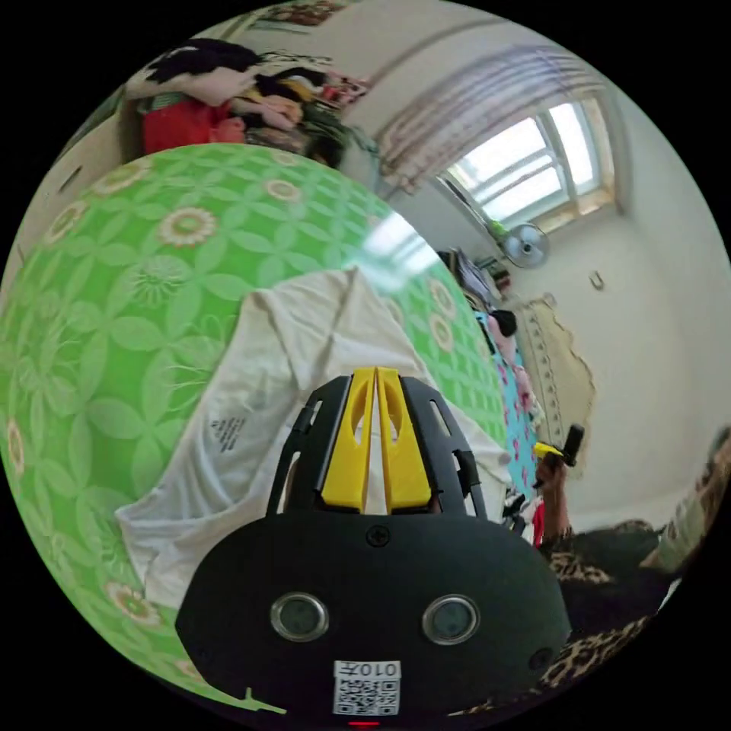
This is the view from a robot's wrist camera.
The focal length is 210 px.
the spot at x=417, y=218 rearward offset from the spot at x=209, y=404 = 1.269 metres
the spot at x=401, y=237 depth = 0.385 metres
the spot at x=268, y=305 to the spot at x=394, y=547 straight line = 0.197 metres
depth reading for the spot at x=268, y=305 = 0.178 metres
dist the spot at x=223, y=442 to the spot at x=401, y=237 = 0.448 metres
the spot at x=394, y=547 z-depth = 0.043 metres
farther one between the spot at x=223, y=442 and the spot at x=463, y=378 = The spot at x=463, y=378
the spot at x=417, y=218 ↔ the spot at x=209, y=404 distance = 1.840 metres
